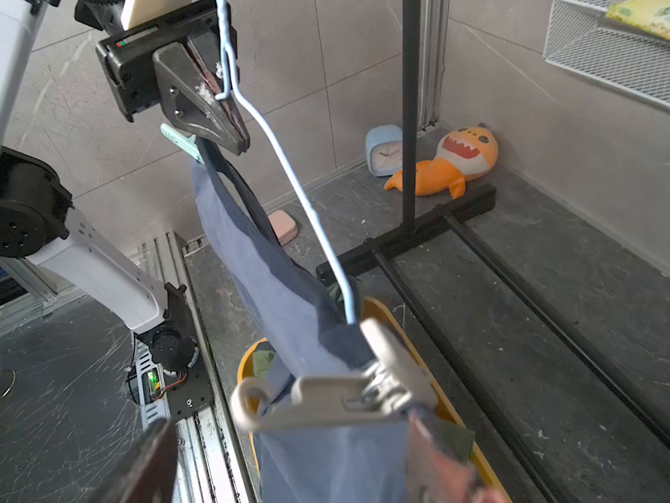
Q: Say the depth of the surface at (254,475).
A: About 0.545 meters.
Q: What is the depth value of the surface at (456,264)?
A: About 0.714 meters.
Q: Estimate the real-world distance between the surface at (188,351) and the surface at (155,240).
A: About 0.335 meters.
